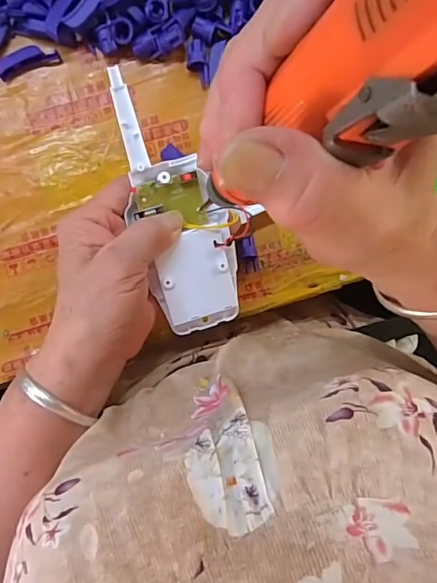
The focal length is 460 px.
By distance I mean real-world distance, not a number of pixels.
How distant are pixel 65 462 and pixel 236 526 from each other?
0.336 ft

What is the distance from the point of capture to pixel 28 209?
0.331m

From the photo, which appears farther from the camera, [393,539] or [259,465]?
[259,465]

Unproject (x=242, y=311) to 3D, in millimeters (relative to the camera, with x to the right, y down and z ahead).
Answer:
(17, 16, 343)

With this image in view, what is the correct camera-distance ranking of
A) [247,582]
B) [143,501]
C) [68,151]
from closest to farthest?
[247,582], [143,501], [68,151]

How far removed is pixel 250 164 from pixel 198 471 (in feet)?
0.514

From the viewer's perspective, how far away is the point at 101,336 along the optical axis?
258mm

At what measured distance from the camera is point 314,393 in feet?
0.799

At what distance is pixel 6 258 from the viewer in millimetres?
330

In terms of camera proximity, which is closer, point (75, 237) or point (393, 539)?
point (393, 539)

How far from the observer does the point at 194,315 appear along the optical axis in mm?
305

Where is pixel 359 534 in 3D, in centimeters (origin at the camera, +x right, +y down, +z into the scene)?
(5.7, 9.9, 18.5)

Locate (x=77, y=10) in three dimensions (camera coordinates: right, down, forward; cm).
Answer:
(-9.3, -18.1, 30.7)

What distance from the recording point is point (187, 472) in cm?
21.8

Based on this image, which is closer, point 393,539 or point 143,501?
point 393,539

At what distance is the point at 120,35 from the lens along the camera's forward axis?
1.040 ft

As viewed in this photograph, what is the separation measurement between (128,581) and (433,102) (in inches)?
7.63

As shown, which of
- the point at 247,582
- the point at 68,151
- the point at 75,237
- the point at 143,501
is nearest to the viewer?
the point at 247,582

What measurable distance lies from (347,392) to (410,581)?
0.285ft

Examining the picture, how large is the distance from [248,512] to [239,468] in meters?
0.023

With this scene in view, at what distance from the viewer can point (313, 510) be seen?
195 millimetres

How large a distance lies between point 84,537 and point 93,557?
0.012 m

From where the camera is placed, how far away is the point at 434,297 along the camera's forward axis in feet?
0.718
